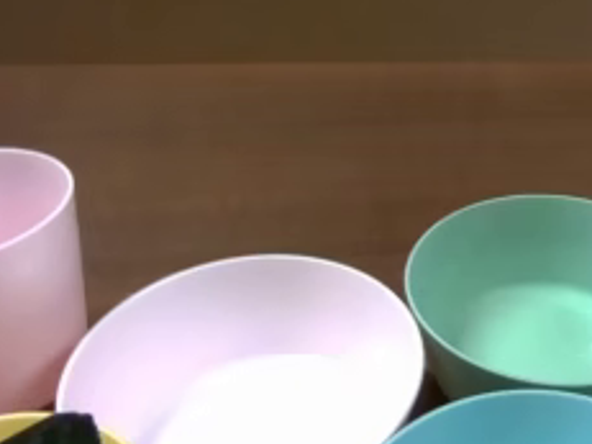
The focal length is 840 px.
(1) Which one is more distant from the lens: pixel [26, 37] or pixel [488, 145]?
Solution: pixel [26, 37]
(2) Pixel [62, 1] — depth? Answer in mm.
Solution: 611
(3) What's the camera depth reading for pixel [124, 206]? Answer in mm.
Solution: 473
